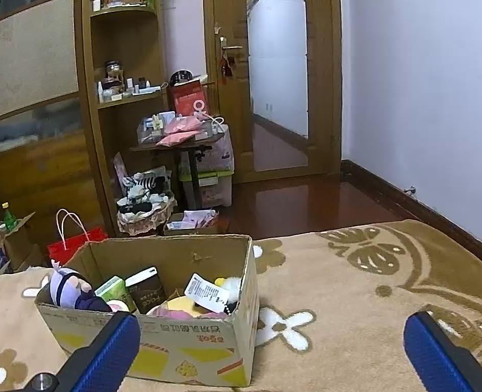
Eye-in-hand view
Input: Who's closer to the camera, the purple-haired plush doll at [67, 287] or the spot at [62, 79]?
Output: the purple-haired plush doll at [67, 287]
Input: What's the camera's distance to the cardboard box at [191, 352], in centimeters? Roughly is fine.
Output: around 26 cm
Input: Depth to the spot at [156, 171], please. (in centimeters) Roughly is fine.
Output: around 156 cm
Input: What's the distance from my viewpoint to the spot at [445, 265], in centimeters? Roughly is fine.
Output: around 43 cm
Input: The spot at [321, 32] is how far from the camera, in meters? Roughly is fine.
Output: around 1.80 m
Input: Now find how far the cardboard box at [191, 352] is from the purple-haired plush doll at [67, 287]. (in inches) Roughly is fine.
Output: around 6 in
